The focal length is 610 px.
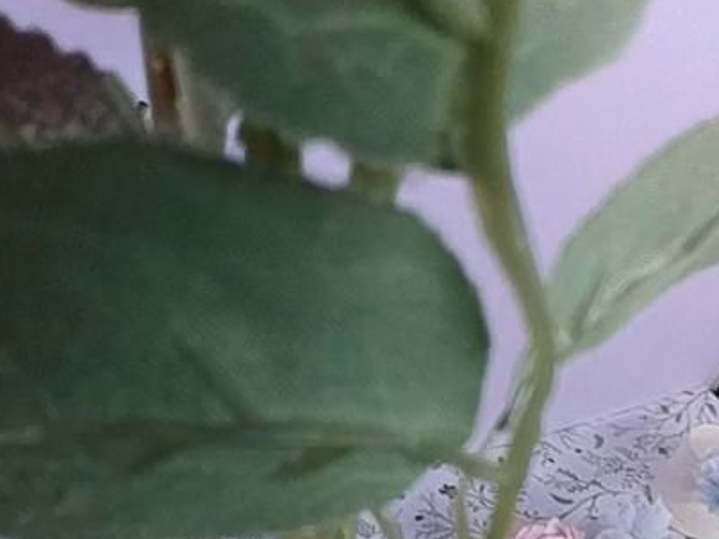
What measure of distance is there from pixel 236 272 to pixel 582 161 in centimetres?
45.4

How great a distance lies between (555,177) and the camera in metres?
0.458

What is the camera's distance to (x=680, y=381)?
75.4 centimetres

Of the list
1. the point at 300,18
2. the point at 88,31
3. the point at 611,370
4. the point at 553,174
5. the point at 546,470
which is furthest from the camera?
the point at 611,370

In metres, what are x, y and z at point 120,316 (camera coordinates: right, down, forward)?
(-0.024, 0.005, 0.057)

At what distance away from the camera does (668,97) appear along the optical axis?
470mm

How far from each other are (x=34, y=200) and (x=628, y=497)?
66.0 centimetres

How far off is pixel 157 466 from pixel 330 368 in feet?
0.074

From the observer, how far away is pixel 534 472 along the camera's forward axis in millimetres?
590

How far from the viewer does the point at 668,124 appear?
0.486 metres

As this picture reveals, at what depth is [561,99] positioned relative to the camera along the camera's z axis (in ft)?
1.389

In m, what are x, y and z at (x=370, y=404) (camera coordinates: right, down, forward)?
(0.001, 0.015, 0.067)

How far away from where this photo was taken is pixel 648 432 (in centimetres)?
67.6

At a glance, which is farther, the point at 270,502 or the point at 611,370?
the point at 611,370

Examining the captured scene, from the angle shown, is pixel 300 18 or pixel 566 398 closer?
pixel 300 18

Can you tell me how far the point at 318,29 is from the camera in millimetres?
55

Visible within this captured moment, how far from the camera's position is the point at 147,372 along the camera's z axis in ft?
0.194

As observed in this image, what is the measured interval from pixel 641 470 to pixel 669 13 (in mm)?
477

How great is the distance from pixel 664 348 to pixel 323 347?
72.8cm

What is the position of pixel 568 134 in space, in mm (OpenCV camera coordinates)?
(161, -103, 443)

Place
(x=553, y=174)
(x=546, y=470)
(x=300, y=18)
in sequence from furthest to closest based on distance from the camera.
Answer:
(x=546, y=470)
(x=553, y=174)
(x=300, y=18)

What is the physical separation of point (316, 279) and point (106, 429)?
2.8cm
